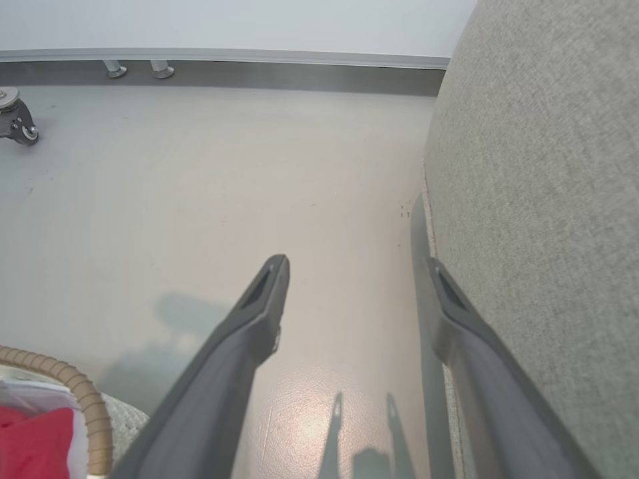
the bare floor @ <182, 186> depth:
521 mm
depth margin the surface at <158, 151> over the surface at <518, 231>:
428 mm
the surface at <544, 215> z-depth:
129 mm
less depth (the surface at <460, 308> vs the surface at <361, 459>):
the surface at <460, 308>
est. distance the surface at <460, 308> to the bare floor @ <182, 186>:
512 mm
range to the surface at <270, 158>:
549 mm
